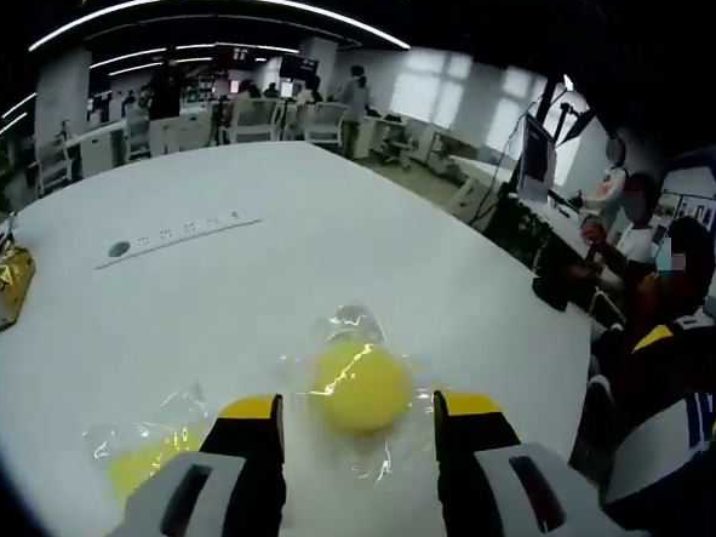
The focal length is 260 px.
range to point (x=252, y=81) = 199.3 cm.
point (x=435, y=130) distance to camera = 428.4 cm.
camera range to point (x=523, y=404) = 22.4 cm.
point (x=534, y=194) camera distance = 63.0 cm.
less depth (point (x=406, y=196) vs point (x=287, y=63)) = Point (x=406, y=196).
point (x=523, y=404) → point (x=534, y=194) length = 66.1 cm.
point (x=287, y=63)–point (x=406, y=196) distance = 329.5 cm.
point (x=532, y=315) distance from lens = 36.5 cm.
